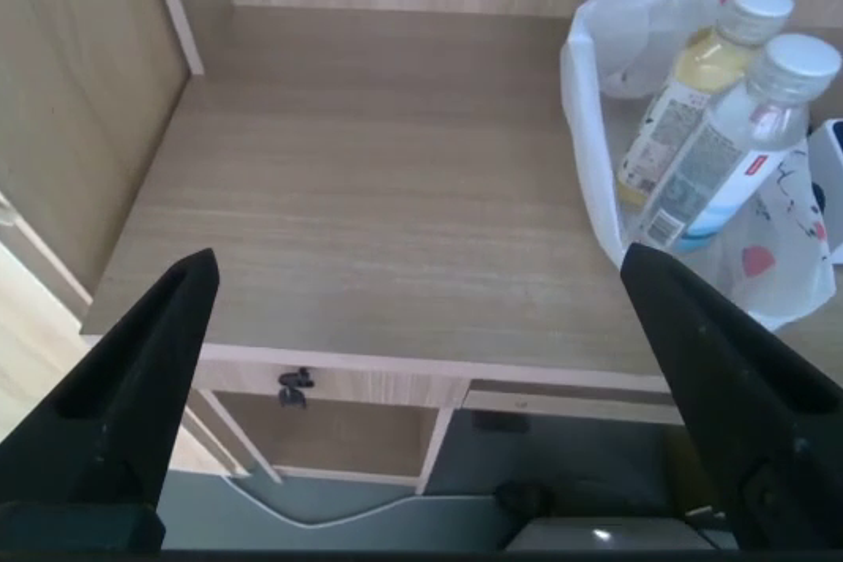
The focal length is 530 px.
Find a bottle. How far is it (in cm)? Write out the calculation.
Pixel: (753, 125)
Edge pixels: (704, 115), (770, 174)
Span in pixels = √((770 − 704)² + (174 − 115)²) = 89 px
Physical span ≈ 5.6 cm
Depth = focal length × physical span / span in pixels = 530 × 5.6 / 89 = 33.3 cm
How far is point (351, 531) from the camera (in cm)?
102.1
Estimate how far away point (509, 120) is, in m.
0.560
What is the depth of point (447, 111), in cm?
56.7
